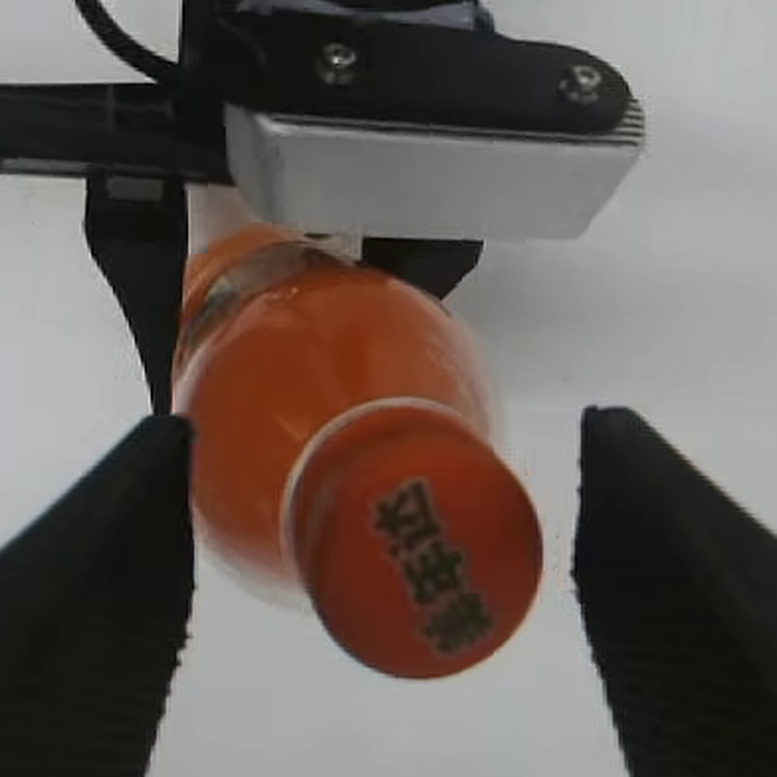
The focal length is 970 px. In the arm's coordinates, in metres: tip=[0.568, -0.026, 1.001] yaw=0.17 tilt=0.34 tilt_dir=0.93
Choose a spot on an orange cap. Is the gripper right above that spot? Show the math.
Orange cap: at (429, 565)
Going straight down, the gripper lands at: (393, 486)
Offset right in the image: about 0.002 m
Offset up in the image: about -0.006 m
Image right, in the arm's axes = (cos(yaw), sin(yaw)) = (cos(0.17), sin(0.17)) = (0.986, 0.169)
Image up, in the arm's axes = (-sin(yaw), cos(yaw)) = (-0.169, 0.986)
Move = offset right * image right + offset up * image up = 0.002 * (0.986, 0.169) + (-0.006) * (-0.169, 0.986) = (0.003, -0.006) m
New position = tip + move = (0.568, -0.026) + (0.003, -0.006) = (0.571, -0.032) m
Length of the move = sqrt(0.003^2 + (-0.006)^2) = 0.007 m
Lined up (within 0.02 m)? 0.007 < 0.02, so yes
